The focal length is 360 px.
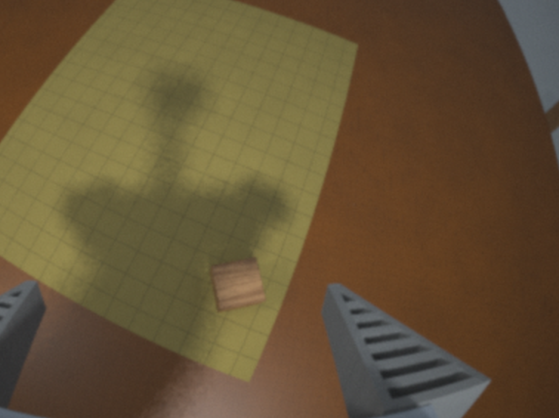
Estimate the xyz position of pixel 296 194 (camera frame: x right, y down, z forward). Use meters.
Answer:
(0.017, -0.015, 0.373)

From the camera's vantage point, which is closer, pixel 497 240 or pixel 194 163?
pixel 194 163

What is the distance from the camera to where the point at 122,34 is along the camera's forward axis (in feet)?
1.313

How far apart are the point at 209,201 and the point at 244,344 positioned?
14.1cm

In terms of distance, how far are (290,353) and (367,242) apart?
0.443 feet

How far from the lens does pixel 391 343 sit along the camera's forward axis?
88 mm

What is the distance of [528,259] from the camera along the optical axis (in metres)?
0.417

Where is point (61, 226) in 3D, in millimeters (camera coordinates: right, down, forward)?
(-208, 21, 307)

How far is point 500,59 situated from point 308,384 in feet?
2.040

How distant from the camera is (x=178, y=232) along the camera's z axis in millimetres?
333

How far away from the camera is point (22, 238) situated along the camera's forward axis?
29.2cm

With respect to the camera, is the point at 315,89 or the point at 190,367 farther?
the point at 315,89

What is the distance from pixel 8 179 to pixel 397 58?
1.736 feet

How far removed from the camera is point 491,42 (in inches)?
22.57

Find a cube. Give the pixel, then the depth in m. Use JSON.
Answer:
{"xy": [237, 284], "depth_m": 0.292}

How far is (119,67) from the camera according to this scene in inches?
15.03

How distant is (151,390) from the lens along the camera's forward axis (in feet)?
0.920
